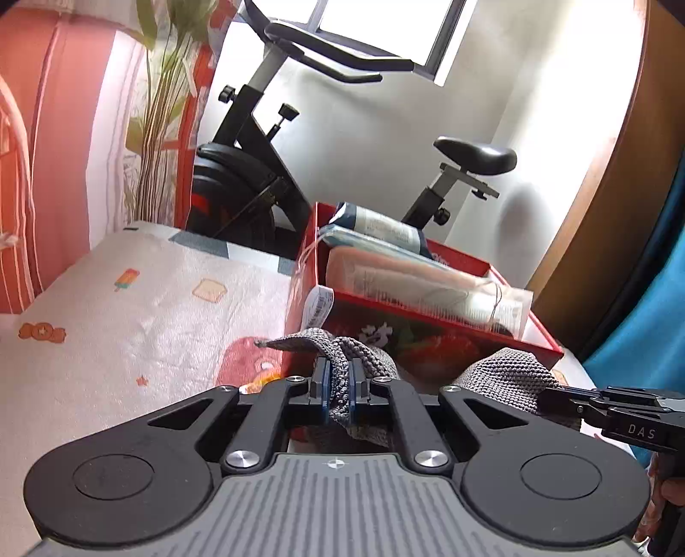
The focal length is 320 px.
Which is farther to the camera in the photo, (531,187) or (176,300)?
(531,187)

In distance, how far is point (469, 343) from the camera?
278 mm

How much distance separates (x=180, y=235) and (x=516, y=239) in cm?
85.0

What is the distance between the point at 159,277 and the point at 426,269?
0.331 metres

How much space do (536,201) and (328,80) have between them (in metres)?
0.768

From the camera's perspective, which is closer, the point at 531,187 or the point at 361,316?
the point at 361,316

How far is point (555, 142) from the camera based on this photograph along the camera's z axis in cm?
68.7

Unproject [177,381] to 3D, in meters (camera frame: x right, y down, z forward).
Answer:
(-0.153, 0.086, 0.267)

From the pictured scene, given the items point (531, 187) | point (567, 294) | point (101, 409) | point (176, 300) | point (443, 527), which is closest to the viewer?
point (443, 527)

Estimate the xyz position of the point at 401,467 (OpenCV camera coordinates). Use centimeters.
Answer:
(1.3, 3.7, 5.8)

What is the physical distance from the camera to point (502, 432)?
6.5 centimetres

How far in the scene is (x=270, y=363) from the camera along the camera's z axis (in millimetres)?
332

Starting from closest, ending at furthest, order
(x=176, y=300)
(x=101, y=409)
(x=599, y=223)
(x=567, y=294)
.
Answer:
(x=101, y=409) → (x=176, y=300) → (x=599, y=223) → (x=567, y=294)

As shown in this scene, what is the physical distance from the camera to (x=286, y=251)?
0.962 metres

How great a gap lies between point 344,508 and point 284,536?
0.012m

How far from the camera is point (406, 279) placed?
29.9 centimetres

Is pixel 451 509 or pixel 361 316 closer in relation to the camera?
pixel 451 509

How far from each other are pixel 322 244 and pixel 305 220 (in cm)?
62.3

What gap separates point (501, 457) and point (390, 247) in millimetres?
267

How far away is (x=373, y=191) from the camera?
3.706ft

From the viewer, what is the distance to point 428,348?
10.96 inches

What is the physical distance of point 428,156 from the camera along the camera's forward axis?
1064 millimetres

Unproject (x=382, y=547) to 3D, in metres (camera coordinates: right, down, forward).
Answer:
(0.007, 0.040, 0.038)
